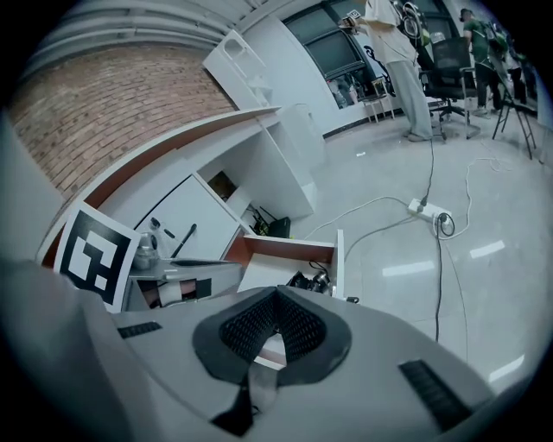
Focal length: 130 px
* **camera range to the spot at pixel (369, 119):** 164.5 cm
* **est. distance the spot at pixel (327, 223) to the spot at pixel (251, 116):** 71.1 cm
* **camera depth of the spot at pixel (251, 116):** 48.5 cm
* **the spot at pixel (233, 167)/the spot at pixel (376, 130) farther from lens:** The spot at pixel (376, 130)
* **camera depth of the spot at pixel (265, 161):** 73.0 cm
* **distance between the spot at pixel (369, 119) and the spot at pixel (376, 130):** 66.6 cm
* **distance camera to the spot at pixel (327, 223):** 78.2 cm
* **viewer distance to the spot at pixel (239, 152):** 72.3 cm
